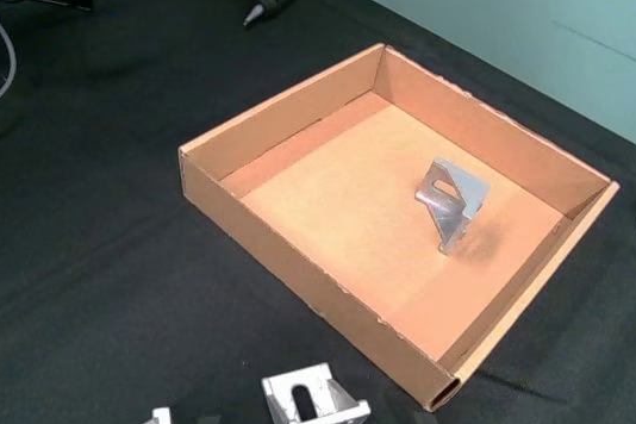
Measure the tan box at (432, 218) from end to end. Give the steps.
True span ~ 20.0 cm
Edge pixels: (287, 90), (528, 302)
Span in the image = sqrt((528 - 287)**2 + (302 - 90)**2) = 321 px
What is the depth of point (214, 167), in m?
0.303
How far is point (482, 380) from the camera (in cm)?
25.4
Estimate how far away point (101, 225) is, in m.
0.285
